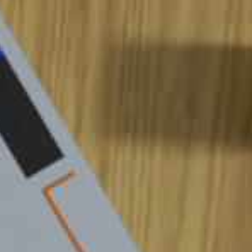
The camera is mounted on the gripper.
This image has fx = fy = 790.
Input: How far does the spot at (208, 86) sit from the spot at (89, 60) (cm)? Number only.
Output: 3.8
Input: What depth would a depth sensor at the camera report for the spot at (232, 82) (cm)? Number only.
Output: 25.7
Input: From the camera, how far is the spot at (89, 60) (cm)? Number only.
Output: 24.7
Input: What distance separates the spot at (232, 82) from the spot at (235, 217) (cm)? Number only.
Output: 4.3
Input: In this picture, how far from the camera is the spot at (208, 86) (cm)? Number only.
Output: 25.5
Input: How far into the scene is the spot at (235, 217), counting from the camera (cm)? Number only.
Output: 26.3
